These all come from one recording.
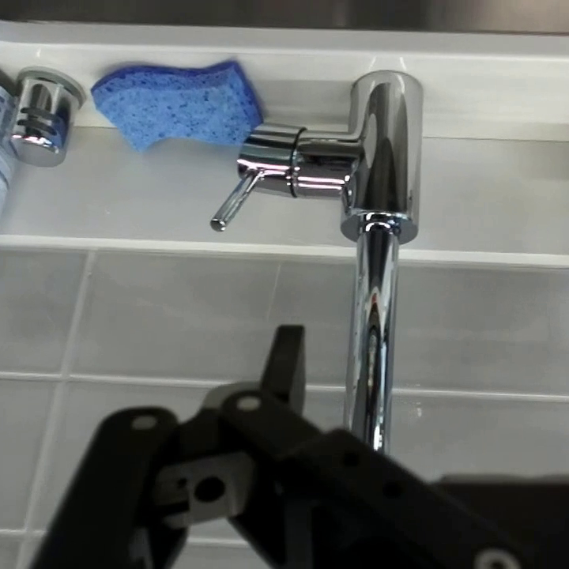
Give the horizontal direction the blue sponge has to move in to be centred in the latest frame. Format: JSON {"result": "right"}
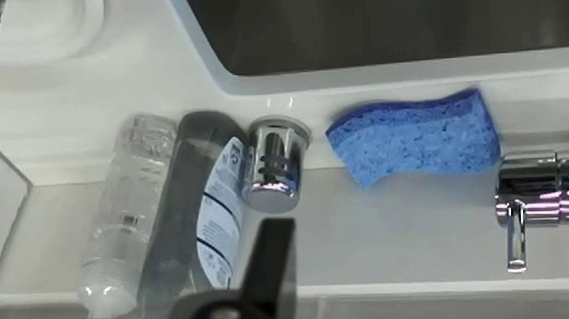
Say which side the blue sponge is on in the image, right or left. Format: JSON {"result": "right"}
